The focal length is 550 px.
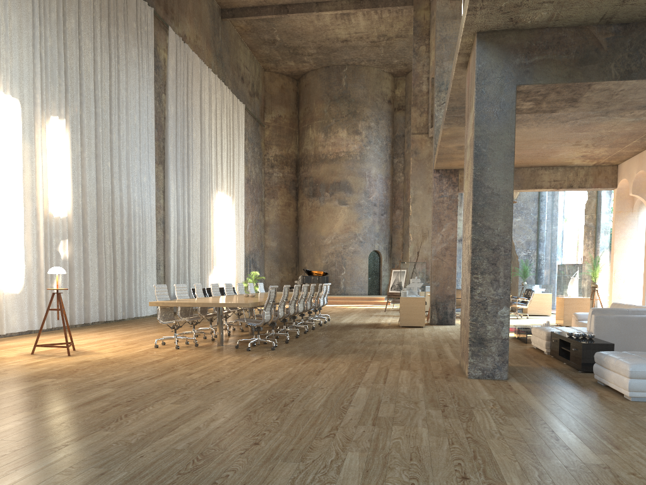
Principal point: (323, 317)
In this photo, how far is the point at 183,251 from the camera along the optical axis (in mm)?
18022

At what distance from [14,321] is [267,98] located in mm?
21111

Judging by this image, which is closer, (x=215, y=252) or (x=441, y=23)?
(x=441, y=23)

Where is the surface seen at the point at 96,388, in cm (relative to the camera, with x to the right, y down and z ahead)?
(-231, 72, 567)

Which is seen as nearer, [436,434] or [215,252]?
[436,434]

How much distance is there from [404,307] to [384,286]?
15580 millimetres

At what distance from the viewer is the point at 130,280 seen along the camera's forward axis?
1457 centimetres

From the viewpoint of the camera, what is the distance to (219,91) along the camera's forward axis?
68.9 ft

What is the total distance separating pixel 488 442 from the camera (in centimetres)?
386

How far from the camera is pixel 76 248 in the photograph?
483 inches

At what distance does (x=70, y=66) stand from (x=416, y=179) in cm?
1242

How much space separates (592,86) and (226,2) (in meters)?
18.8

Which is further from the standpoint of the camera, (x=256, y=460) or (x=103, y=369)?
(x=103, y=369)

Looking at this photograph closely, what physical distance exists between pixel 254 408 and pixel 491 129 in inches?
158

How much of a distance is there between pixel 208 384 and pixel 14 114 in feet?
25.3

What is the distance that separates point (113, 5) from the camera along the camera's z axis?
1359cm

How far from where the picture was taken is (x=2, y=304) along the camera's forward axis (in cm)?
999

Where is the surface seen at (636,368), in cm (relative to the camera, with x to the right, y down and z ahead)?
(293, 47, 517)

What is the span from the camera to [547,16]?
573 cm

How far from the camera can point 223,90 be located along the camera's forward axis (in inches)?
840

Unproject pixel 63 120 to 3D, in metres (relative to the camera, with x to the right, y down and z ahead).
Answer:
(-5.46, -4.13, 11.66)

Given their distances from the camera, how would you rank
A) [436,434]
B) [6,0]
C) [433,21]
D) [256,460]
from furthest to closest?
[433,21], [6,0], [436,434], [256,460]

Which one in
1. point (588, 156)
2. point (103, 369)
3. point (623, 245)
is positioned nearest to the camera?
point (103, 369)
